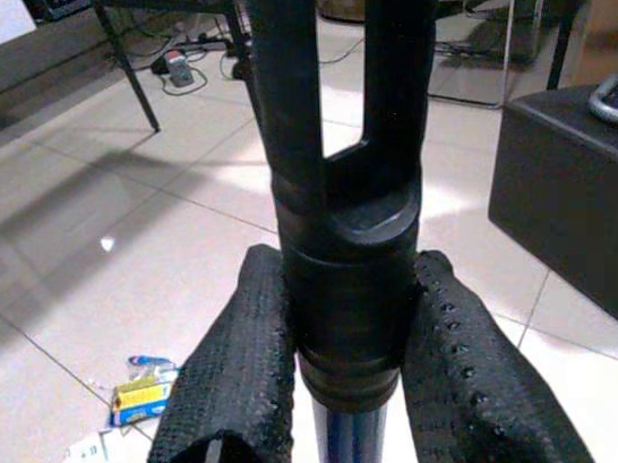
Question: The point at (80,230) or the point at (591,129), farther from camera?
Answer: Seen from the camera, of the point at (80,230) and the point at (591,129) the further one is the point at (80,230).

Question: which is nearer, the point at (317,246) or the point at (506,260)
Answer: When the point at (317,246) and the point at (506,260) are compared by distance to the camera, the closer is the point at (317,246).

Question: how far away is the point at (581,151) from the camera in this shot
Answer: The point at (581,151) is at a depth of 0.767m.

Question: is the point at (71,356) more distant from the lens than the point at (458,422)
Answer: yes

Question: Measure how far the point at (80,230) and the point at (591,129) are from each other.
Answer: The distance from the point at (80,230) to the point at (591,129) is 1.251m.

